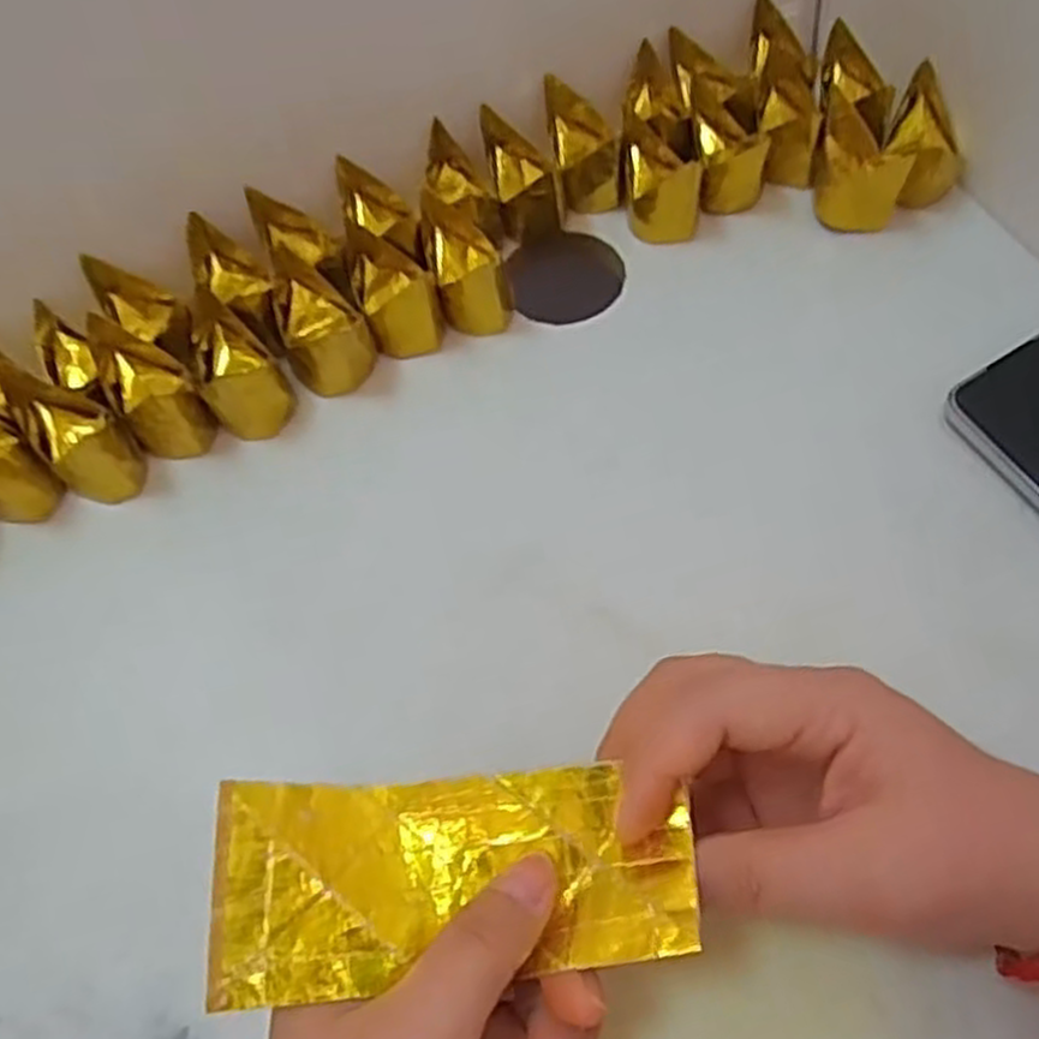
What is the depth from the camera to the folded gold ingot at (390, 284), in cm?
41.8
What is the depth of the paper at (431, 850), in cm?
25.2
